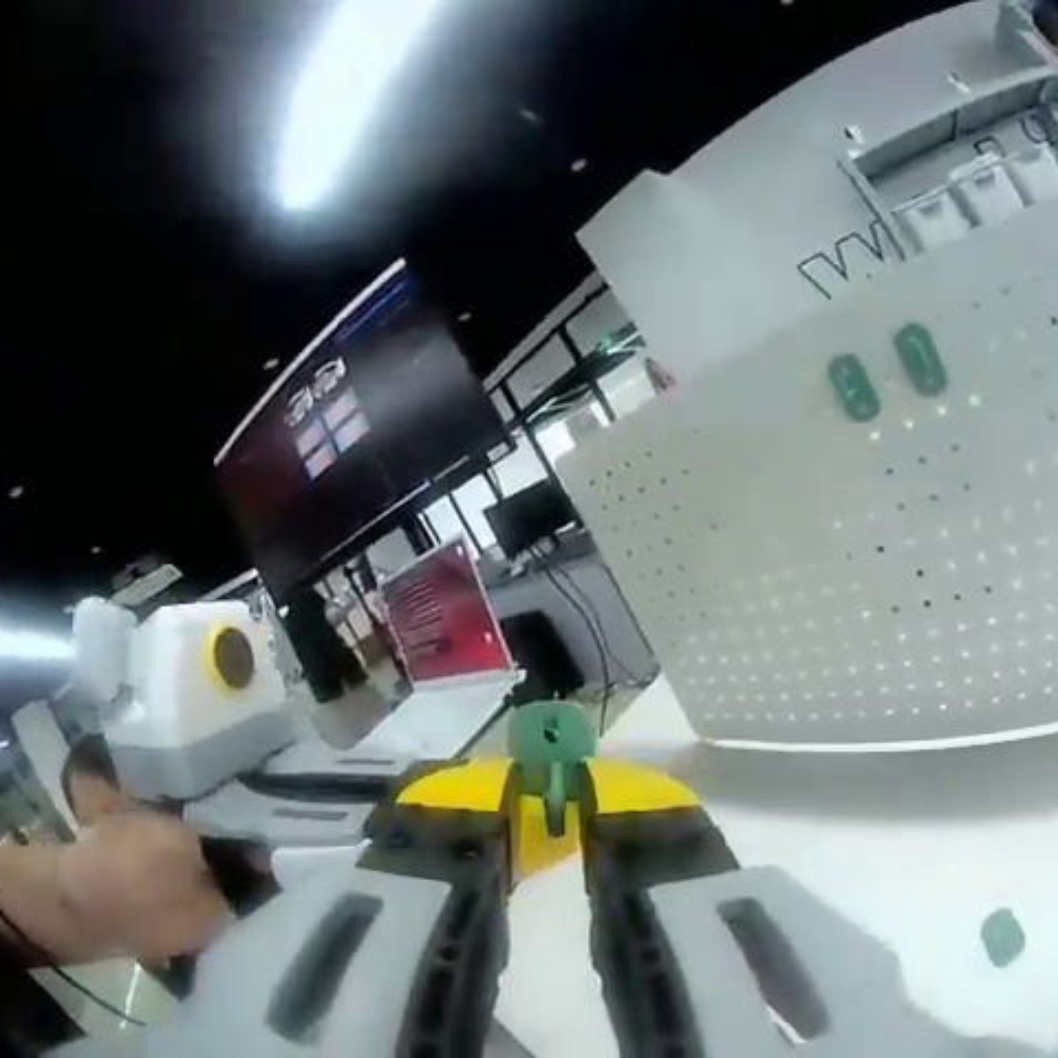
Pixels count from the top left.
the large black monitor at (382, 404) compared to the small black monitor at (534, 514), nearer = large black monitor
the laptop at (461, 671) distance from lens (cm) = 81
